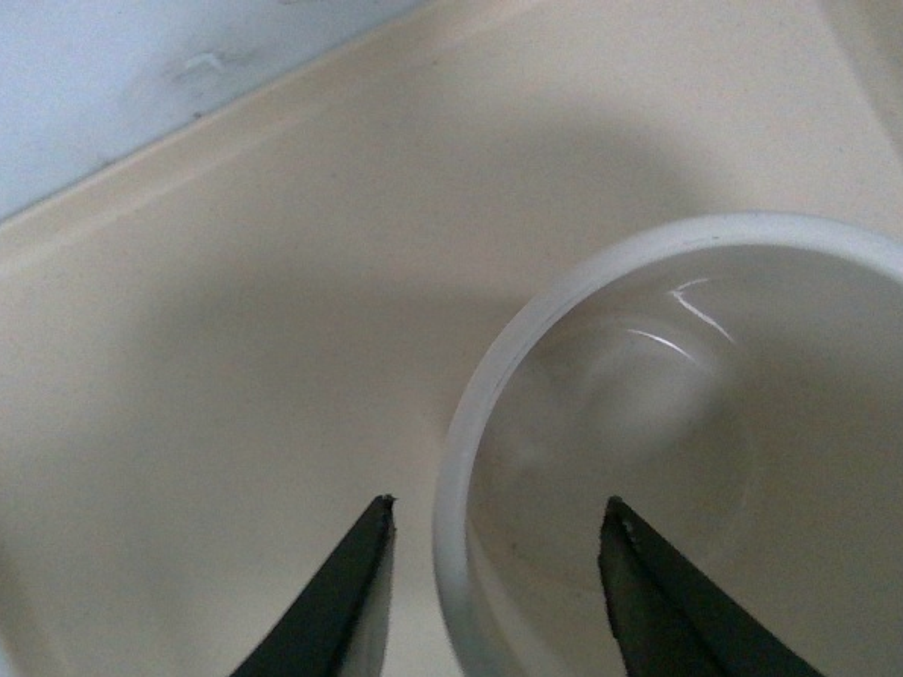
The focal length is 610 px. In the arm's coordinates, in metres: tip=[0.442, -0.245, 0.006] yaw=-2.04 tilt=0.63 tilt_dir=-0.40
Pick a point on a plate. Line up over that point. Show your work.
Plate: pixel (220, 349)
Spot straight below the gripper: (483, 500)
Gap right in the image ≈ -0.073 m
Gap up in the image ≈ 0.034 m
Image right, in the arm's axes = (cos(yaw), sin(yaw)) = (cos(-2.04), sin(-2.04)) = (-0.452, -0.892)
Image up, in the arm's axes = (-sin(yaw), cos(yaw)) = (0.892, -0.452)
Move = gap right * image right + gap up * image up = -0.073 * (-0.452, -0.892) + 0.034 * (0.892, -0.452) = (0.063, 0.050) m
New position = tip + move = (0.442, -0.245) + (0.063, 0.050) = (0.505, -0.195) m
Distance to move = sqrt(0.063^2 + 0.050^2) = 0.080 m
Lined up before the move (within 0.02 m)? 0.080 >= 0.02, so no
